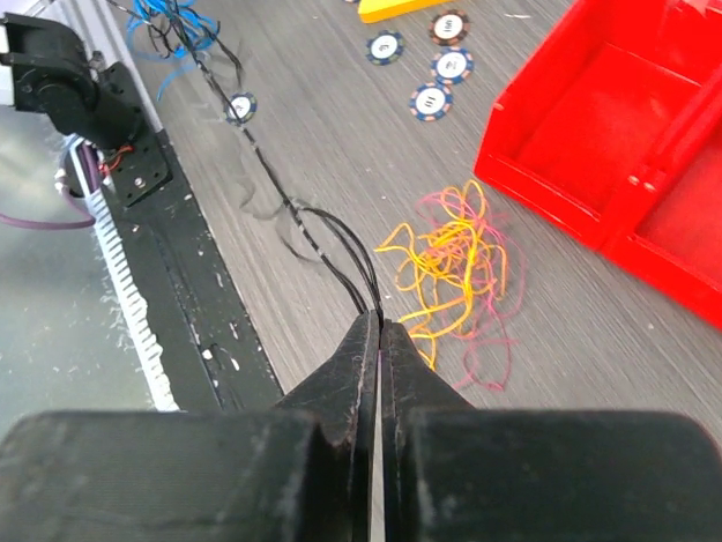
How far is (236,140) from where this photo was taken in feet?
1.816

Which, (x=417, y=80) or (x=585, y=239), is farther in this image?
(x=417, y=80)

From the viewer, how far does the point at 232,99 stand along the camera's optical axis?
22.36 inches

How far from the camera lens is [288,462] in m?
0.035

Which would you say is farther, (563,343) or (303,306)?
(303,306)

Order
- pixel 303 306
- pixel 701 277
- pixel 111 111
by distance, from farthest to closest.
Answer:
pixel 111 111
pixel 303 306
pixel 701 277

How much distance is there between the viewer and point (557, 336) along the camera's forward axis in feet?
1.266

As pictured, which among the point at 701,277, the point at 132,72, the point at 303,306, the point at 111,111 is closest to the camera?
the point at 701,277

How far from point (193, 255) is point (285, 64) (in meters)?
0.232

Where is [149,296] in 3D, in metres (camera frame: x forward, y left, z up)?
(0.541, 0.223, -0.027)

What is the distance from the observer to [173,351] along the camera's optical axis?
512mm

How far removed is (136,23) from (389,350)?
0.713 m

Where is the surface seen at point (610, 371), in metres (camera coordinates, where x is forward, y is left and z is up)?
(0.366, -0.189, -0.076)

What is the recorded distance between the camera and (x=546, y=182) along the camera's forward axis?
37.5 centimetres

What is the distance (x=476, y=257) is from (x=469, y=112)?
0.459 feet

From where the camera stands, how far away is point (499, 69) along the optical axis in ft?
1.504

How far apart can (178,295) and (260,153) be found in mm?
172

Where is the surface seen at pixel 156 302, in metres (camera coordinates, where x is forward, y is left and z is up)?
(0.536, 0.214, -0.033)

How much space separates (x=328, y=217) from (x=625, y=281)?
0.268 m

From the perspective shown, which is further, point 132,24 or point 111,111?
point 132,24

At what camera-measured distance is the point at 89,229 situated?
0.598m

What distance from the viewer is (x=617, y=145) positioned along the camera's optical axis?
0.402 m

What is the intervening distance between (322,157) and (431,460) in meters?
0.490
